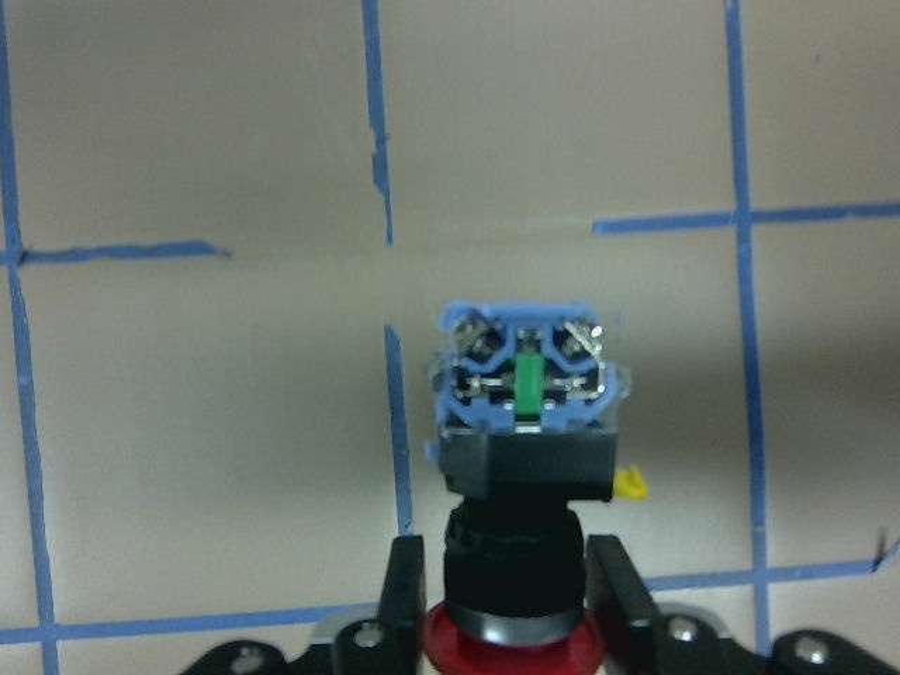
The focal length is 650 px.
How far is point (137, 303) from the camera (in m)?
0.435
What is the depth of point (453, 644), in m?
0.132
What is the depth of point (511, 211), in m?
0.444
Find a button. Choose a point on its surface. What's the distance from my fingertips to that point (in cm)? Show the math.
Where the fingertips would meet: pixel (504, 573), depth ≈ 16.0 cm
Button: pixel (523, 408), depth ≈ 12.9 cm
Forward = object depth − fingertip depth = 12.9 − 16.0 = -3.1 cm
Right of the fingertips ≈ 0.2 cm
Down from the fingertips ≈ -4.4 cm
Total distance = √(forward² + right² + down²) = √((-3.1)² + 0.2² + (-4.4)²) = 5.4 cm
